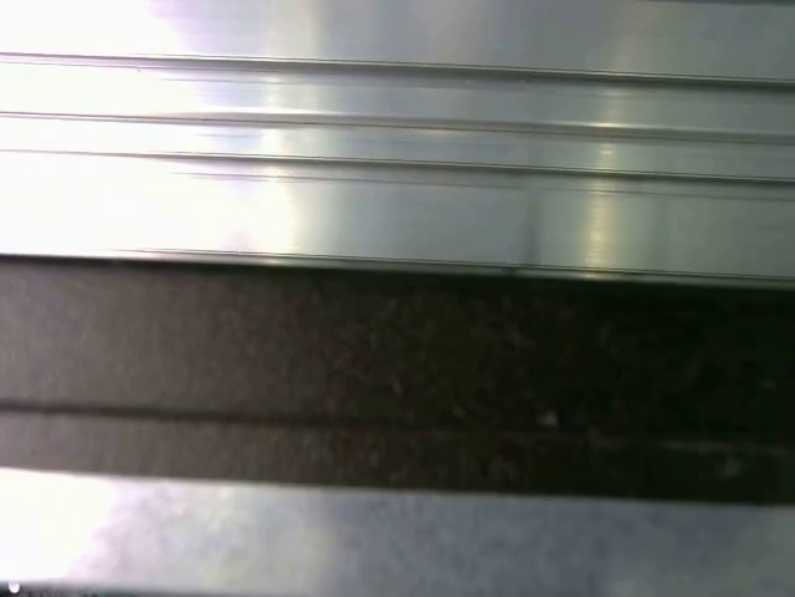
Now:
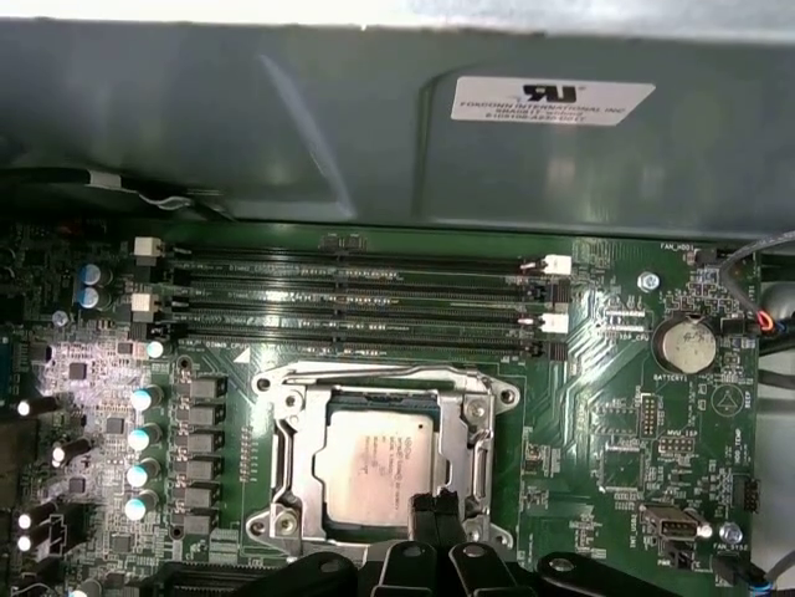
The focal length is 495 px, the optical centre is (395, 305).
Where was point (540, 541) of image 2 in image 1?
out of view
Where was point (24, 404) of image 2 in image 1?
out of view
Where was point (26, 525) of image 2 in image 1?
out of view
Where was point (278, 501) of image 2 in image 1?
out of view
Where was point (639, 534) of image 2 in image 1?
out of view
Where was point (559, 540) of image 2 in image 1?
out of view
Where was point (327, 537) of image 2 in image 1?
out of view
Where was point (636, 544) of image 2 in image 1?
out of view
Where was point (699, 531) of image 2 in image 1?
out of view
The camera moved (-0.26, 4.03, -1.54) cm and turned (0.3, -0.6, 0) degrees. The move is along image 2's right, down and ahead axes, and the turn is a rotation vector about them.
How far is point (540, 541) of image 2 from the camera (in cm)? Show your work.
Same point in image 1: out of view, so can't triangulate
Depth by eye ≈ 18.8 cm
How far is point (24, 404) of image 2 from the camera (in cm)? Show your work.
Same point in image 1: out of view, so can't triangulate
Depth by eye ≈ 18.1 cm
